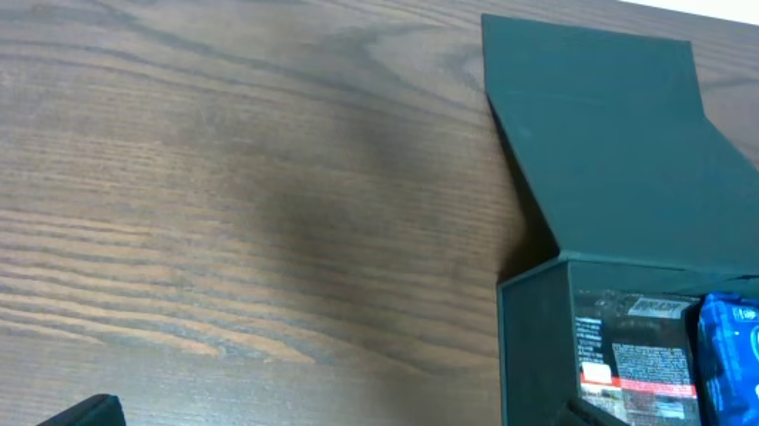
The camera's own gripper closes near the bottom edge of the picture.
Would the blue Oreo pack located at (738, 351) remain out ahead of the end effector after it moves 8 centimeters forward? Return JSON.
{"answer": true}

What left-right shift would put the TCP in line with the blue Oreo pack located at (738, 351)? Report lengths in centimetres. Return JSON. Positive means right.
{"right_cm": 27}

